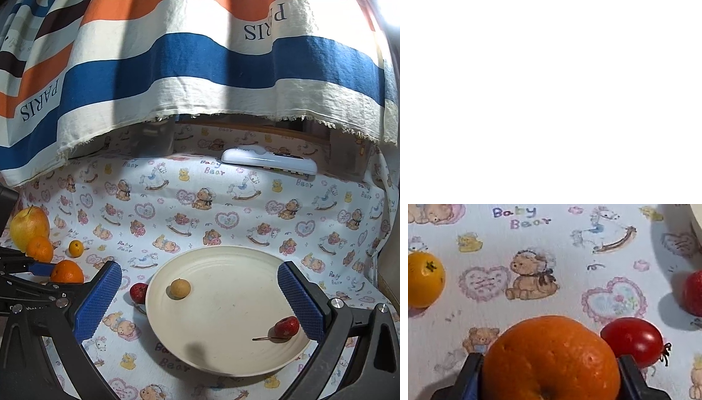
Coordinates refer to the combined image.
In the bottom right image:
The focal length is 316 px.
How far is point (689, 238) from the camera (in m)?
0.207
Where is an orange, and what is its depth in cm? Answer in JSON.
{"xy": [550, 381], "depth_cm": 9.4}
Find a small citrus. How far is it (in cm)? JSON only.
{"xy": [419, 278], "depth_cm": 14.2}
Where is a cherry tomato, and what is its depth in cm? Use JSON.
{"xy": [634, 341], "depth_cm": 12.8}
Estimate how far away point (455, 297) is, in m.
0.163
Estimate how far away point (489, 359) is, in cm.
10.3
